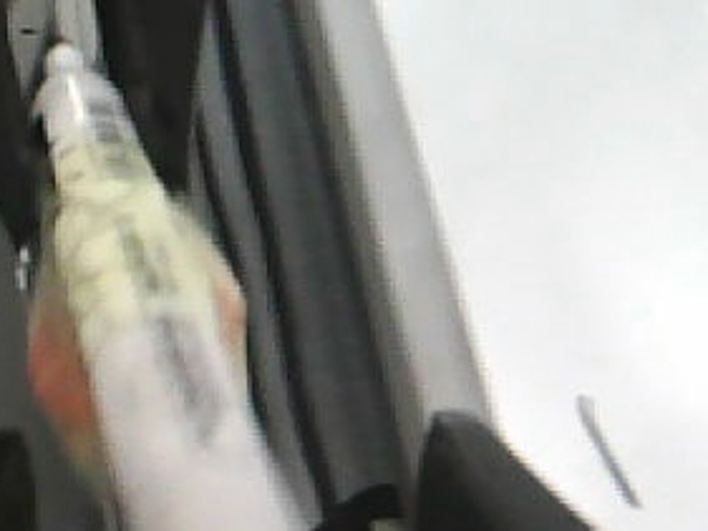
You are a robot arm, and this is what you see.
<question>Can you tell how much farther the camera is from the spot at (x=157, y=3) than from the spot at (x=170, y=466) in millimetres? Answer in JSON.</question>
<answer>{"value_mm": 57}</answer>
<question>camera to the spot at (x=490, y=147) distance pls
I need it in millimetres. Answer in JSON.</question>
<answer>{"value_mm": 370}</answer>
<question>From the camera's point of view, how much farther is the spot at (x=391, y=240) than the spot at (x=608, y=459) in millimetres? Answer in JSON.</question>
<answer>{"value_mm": 49}</answer>
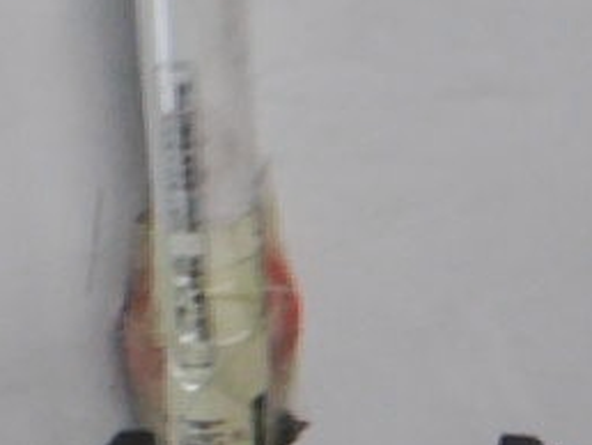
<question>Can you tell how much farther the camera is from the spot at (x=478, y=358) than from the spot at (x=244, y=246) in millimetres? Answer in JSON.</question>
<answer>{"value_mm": 48}</answer>
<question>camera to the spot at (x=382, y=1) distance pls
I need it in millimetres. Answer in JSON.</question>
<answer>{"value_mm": 187}</answer>
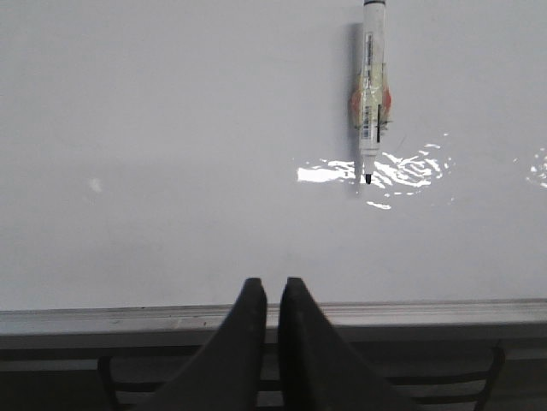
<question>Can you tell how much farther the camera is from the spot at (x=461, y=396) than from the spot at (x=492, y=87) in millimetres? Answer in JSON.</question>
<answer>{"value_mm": 125}</answer>
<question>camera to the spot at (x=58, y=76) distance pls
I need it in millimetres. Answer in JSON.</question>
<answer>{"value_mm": 319}</answer>
